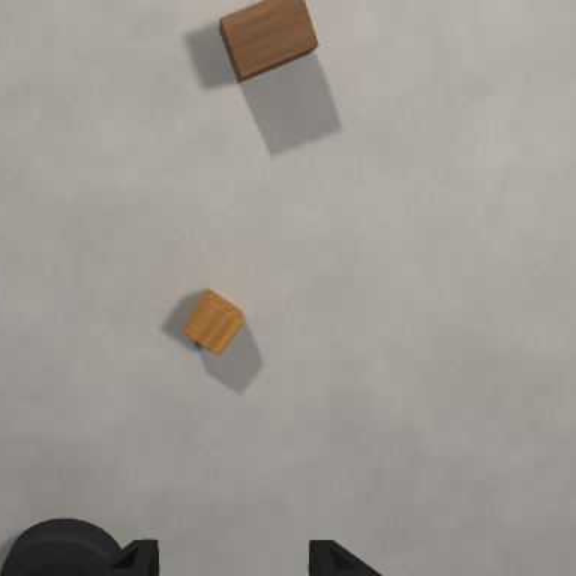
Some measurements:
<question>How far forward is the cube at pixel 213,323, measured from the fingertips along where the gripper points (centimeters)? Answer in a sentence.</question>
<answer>Projected onto the approach axis, the distance from the fingertips to the cube at pixel 213,323 comes to 23.6 cm.</answer>
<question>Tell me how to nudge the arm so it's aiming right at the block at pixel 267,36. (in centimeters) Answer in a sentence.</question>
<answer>For the TCP to aim directly at the block at pixel 267,36, the required in-plane correction is 1.8 cm to the right and 12.7 cm up.</answer>
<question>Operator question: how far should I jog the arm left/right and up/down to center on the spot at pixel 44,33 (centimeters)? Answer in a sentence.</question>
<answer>Lining the jaws up with the spot at pixel 44,33 requires a translation of 10.9 cm to the left and 13.4 cm up.</answer>
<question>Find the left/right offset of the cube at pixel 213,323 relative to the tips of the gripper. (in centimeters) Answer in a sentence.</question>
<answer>Centering the tool tip on the cube at pixel 213,323 calls for a sideways translation of 1.1 cm to the left.</answer>
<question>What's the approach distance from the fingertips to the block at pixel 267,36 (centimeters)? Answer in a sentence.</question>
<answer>The approach-axis offset between the TCP and the block at pixel 267,36 is 23.1 cm.</answer>
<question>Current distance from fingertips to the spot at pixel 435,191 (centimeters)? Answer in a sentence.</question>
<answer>The spot at pixel 435,191 is located 30.1 cm from the end effector's fingertips.</answer>
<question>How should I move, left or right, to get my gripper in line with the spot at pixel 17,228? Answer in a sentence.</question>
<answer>Aligning the TCP with the spot at pixel 17,228 requires a shift to the left.</answer>
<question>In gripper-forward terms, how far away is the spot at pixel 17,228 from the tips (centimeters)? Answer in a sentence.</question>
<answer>The forward distance from the fingertips along the gripper's axis to the spot at pixel 17,228 is 25.9 cm.</answer>
